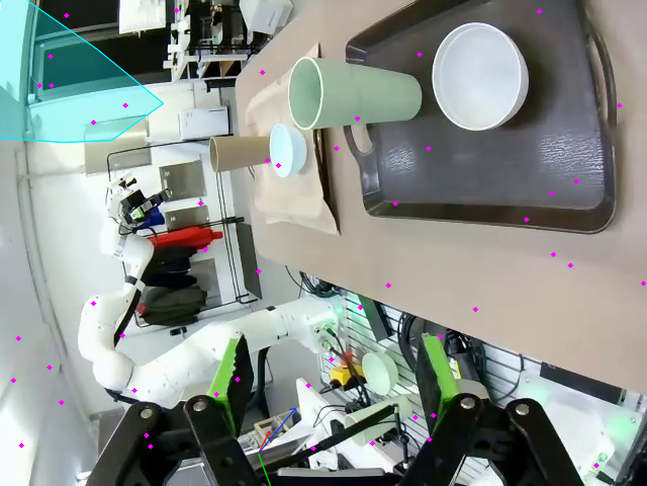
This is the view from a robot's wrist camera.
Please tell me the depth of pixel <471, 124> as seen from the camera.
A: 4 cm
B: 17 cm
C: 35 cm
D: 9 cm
C
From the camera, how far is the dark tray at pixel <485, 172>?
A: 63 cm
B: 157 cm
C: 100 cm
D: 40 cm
D
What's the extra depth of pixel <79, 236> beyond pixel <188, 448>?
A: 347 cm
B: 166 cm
A
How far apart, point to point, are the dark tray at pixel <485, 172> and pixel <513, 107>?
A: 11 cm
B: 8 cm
A
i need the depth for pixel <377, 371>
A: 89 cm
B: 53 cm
A
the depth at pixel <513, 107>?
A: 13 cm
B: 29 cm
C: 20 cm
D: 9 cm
B
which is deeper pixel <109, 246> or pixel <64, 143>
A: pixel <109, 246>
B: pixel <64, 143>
B
